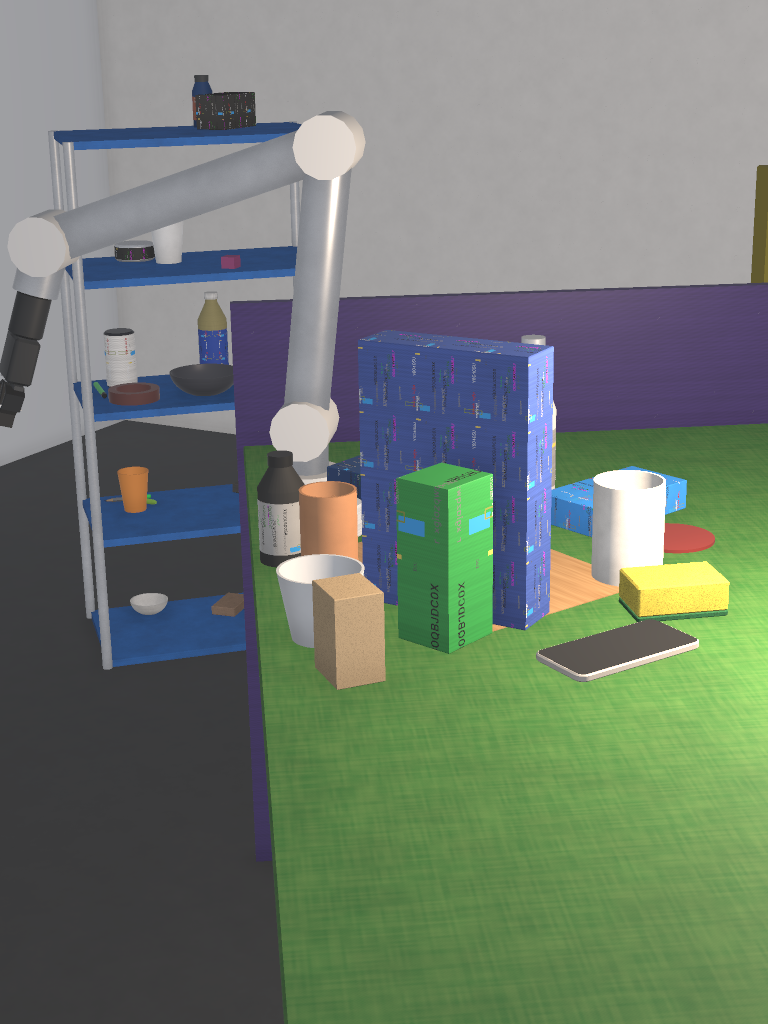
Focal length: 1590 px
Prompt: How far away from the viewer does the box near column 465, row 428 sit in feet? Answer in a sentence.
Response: The depth at the box near column 465, row 428 is 5.4 ft.

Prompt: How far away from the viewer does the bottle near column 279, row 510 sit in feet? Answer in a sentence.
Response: The depth at the bottle near column 279, row 510 is 6.1 ft.

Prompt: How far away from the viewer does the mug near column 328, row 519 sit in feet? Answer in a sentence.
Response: The depth at the mug near column 328, row 519 is 5.8 ft.

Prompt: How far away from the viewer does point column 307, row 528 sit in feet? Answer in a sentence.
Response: The depth at point column 307, row 528 is 5.9 ft.

